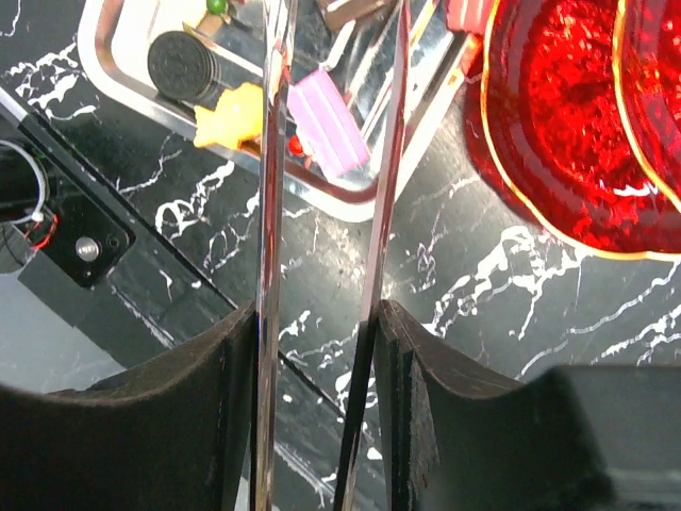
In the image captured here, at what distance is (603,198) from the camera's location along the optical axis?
0.986ft

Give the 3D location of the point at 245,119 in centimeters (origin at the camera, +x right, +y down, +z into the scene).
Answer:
(-6.7, -9.8, 29.3)

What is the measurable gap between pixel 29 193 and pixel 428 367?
1.162 ft

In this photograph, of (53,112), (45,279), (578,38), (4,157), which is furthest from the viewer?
(45,279)

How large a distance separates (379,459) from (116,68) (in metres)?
0.390

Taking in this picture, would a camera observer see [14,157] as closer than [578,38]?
No

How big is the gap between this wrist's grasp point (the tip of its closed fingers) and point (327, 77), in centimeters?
18.5

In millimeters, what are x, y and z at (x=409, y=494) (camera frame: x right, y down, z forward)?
(14, 49, 87)

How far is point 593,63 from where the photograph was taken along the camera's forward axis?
278 mm

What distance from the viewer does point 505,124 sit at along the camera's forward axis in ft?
0.957

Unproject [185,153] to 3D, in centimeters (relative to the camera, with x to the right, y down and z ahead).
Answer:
(-12.1, -8.2, 32.3)

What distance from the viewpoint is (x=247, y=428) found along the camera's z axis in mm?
120

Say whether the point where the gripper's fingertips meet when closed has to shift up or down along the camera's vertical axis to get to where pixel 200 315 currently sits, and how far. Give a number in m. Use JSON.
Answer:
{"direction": "down", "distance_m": 0.032}

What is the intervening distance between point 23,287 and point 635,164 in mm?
509

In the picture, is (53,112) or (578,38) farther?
(53,112)

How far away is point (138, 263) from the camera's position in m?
0.356

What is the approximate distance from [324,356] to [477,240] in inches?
6.22

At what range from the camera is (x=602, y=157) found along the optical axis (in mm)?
293

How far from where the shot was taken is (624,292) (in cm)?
31.7

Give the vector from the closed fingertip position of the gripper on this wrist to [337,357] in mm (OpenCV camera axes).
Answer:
(5, 66, 207)

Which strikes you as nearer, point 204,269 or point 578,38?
point 578,38

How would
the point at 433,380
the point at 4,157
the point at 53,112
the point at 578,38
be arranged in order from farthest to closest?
1. the point at 53,112
2. the point at 4,157
3. the point at 578,38
4. the point at 433,380

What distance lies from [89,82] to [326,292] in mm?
243

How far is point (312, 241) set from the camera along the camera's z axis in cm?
33.2

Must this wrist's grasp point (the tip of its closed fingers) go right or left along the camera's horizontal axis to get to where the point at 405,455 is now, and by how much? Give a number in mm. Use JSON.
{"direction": "right", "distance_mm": 22}

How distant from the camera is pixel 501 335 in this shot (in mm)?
337
